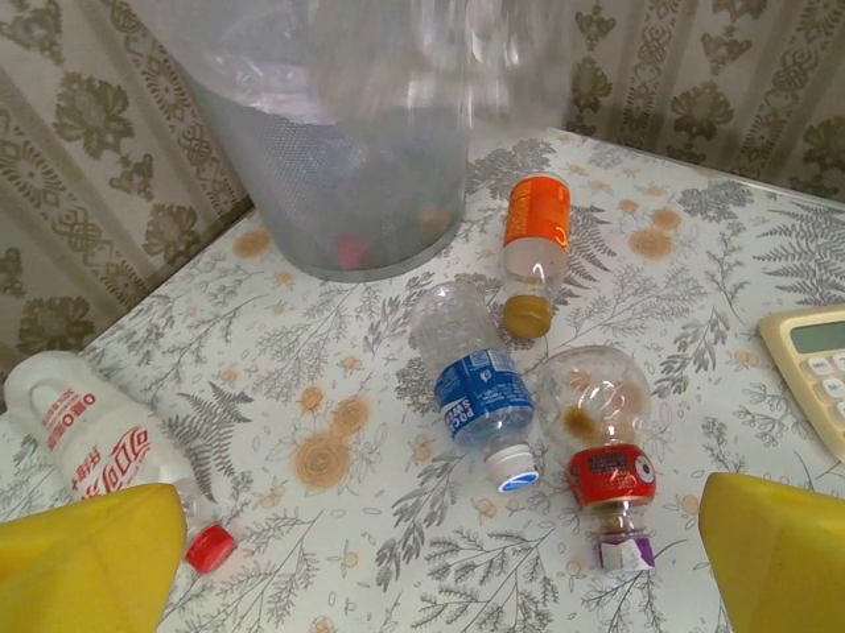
Seen by the camera, which item is not farther right, the white bottle at (86, 435) or the red-labelled bottle at (601, 442)?
=> the white bottle
If a cursor that belongs on the orange-labelled bottle at (535, 244) sat on the white bottle at (86, 435) instead, which way would it be off, left or right?
=> left
If you rotated this photo by 180 degrees, would the orange-labelled bottle at (535, 244) be the lower of the two, compared with the red-labelled bottle at (601, 442)?
=> yes
If only the orange-labelled bottle at (535, 244) can be moved, which way, right or left, should it go in the camera image to line up with the gripper?
=> left
